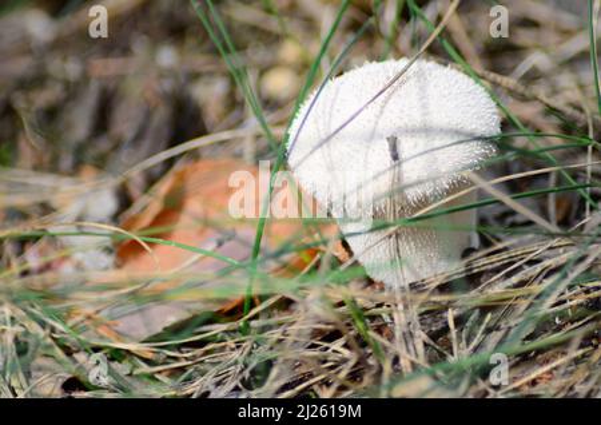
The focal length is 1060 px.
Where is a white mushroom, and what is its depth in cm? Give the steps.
Pixel: (397, 161)
Endpoints: (386, 62), (405, 284)
Apparent size = √((405 - 386)² + (284 - 62)²) = 223 px
True size ≈ 4.9 cm
Distance from the camera = focal length × true size / apparent size = 1060 × 4.9 / 223 = 23.3 cm
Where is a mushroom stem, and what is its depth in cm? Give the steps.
Pixel: (413, 243)
Endpoints: (355, 255), (474, 231)
Apparent size = √((474 - 355)² + (255 - 231)²) = 121 px
True size ≈ 2.8 cm
Distance from the camera = focal length × true size / apparent size = 1060 × 2.8 / 121 = 24.5 cm
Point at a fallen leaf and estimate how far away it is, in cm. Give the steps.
Pixel: (209, 231)
Endpoints: (104, 312), (289, 189)
Apparent size = √((289 - 104)² + (312 - 189)²) = 222 px
True size ≈ 5.9 cm
Distance from the camera = focal length × true size / apparent size = 1060 × 5.9 / 222 = 28.2 cm
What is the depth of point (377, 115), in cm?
22.9
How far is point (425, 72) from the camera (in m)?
0.238
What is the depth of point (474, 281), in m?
0.248
